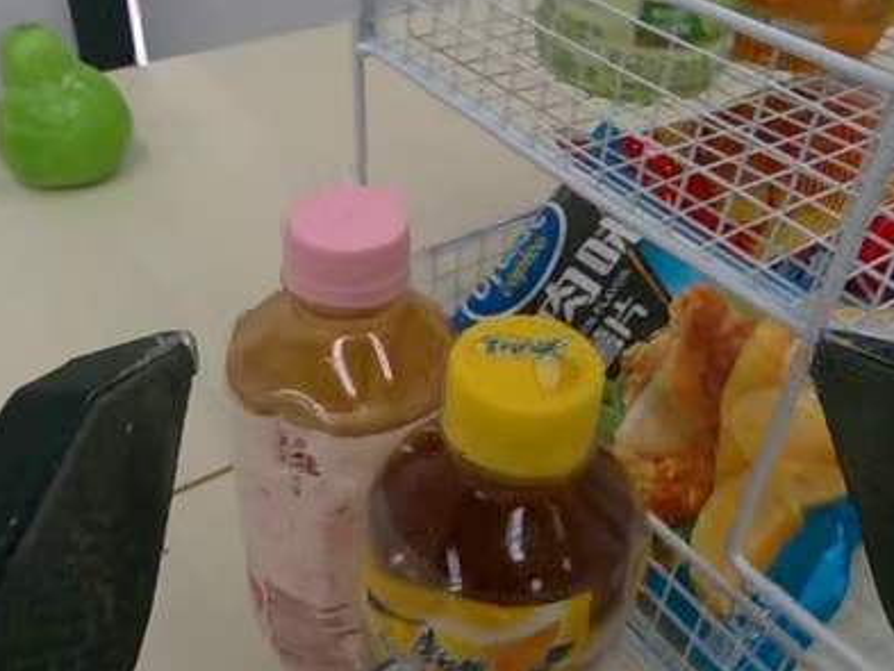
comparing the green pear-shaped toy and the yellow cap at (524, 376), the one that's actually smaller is the yellow cap.
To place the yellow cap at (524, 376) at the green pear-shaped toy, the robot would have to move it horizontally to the left in the image.
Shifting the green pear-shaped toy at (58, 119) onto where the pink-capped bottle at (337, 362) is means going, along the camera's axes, 0.18 meters right, 0.10 meters down and 0.26 meters back.
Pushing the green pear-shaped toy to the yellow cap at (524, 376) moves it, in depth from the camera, closer
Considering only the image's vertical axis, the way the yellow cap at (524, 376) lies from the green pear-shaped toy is down.
